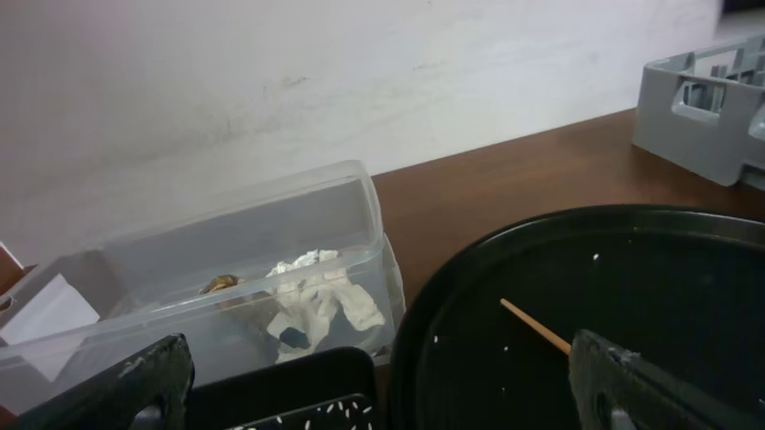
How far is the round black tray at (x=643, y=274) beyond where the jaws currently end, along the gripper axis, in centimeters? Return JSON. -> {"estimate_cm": 19.8}
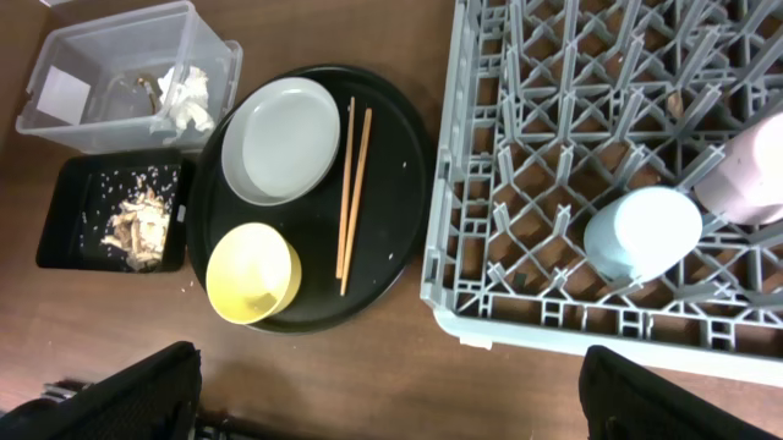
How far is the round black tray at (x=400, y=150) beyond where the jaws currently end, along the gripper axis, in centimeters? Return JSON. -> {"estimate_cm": 41.5}
